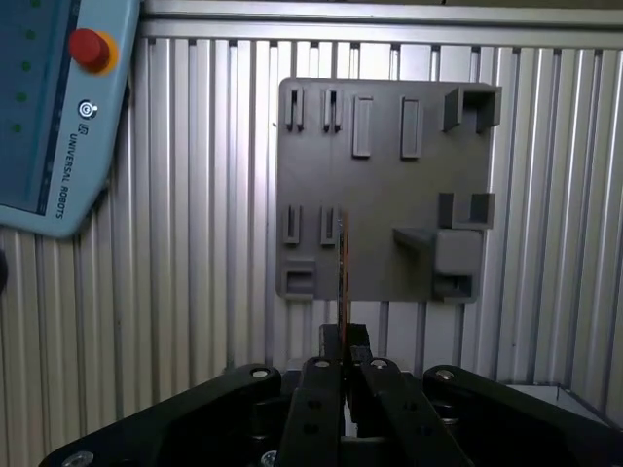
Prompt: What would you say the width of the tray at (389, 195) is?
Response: Approx. 20.2 cm.

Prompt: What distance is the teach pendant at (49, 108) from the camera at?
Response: Approx. 34.7 cm.

